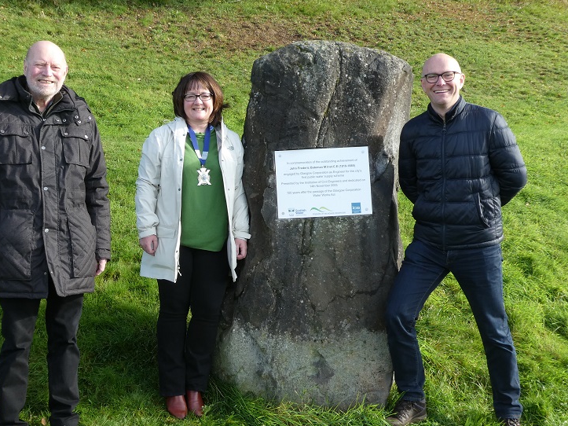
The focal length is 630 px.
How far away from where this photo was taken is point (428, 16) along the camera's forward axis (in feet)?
54.2

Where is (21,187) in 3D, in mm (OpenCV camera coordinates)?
(-1387, -134, 3275)

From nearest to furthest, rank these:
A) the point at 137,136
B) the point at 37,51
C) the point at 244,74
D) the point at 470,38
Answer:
the point at 37,51 → the point at 137,136 → the point at 244,74 → the point at 470,38

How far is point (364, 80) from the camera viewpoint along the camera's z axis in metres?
3.95

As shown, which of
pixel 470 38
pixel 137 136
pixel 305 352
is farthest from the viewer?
pixel 470 38

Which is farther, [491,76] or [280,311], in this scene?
[491,76]

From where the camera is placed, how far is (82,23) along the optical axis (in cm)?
1325

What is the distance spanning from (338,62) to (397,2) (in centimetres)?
1425

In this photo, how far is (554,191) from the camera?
8.11 meters

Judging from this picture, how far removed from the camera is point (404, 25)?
15.6 m

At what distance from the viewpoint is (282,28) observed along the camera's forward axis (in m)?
14.5

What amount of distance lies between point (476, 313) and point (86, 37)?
1110cm

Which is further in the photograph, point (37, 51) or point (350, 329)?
point (350, 329)

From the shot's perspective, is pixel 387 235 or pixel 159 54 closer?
pixel 387 235

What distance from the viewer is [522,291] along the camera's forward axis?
5.82 metres

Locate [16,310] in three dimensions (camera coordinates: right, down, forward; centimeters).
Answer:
(-143, 52, 333)

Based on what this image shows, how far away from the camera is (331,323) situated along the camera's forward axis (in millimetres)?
4026

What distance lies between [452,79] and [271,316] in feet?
5.91

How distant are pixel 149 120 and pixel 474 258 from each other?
22.8 ft

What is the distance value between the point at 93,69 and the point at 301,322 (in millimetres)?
8882

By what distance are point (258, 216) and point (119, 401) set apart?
4.78ft

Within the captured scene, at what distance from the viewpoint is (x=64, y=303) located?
3.45 m

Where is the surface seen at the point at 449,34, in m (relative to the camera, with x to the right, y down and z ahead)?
(4.03, -4.34, 15.59)
